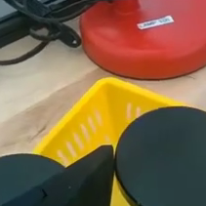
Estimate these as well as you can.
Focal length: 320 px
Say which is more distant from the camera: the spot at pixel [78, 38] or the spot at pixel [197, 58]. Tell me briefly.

I'd go with the spot at pixel [78, 38].

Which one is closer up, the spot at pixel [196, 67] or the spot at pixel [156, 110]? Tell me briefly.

That's the spot at pixel [156, 110].

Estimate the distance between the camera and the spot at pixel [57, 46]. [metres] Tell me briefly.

I'd say 0.330 m.

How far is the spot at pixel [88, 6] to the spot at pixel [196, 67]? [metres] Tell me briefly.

Best guess: 0.119 m.

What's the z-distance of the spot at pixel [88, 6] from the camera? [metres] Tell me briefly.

It's about 0.308 m away.

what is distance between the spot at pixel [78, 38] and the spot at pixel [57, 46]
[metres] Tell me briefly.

Just about 0.030 m.

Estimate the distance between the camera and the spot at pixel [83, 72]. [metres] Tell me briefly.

Around 0.299 m.

